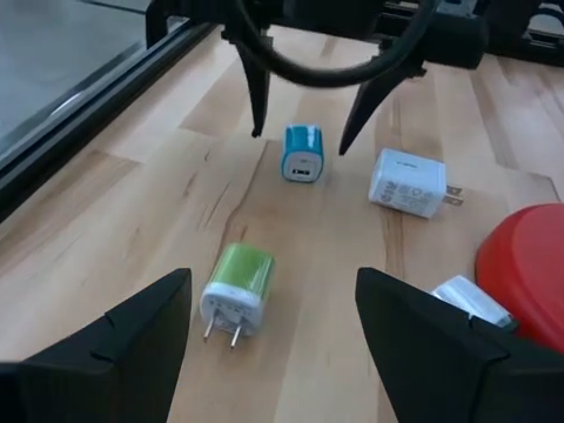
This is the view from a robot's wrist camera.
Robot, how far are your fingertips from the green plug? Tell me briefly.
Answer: Distance from the fingertips to the green plug: 66 millimeters.
